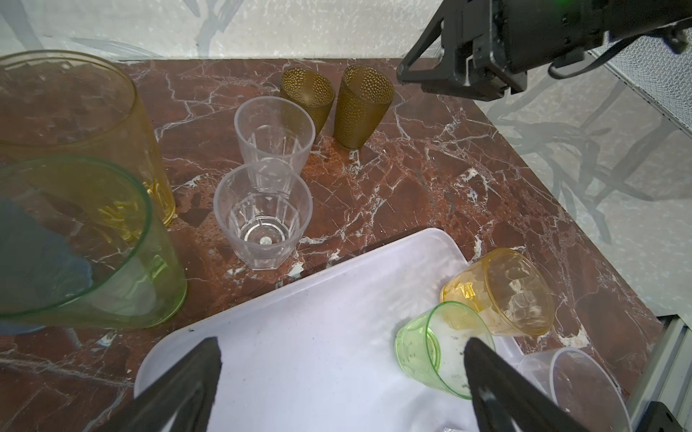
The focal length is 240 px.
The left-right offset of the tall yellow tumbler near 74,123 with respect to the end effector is 20.1 centimetres left.
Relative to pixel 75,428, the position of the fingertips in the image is higher.
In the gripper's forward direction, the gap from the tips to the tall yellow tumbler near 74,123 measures 12.8 centimetres.
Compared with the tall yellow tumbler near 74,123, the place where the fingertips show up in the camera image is lower.
